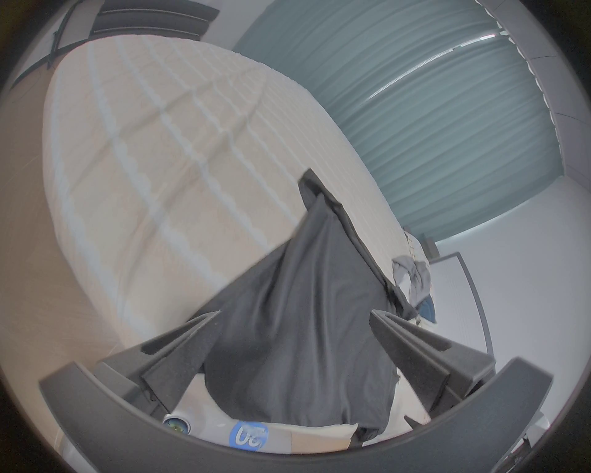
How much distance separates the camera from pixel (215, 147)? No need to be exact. approx. 19 cm
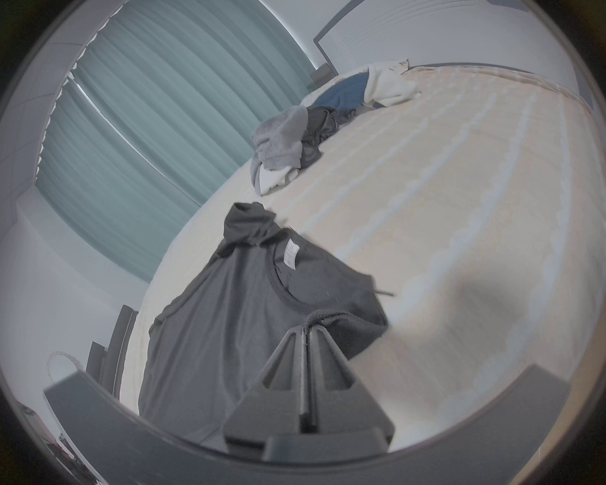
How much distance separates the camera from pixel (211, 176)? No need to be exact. approx. 137 cm
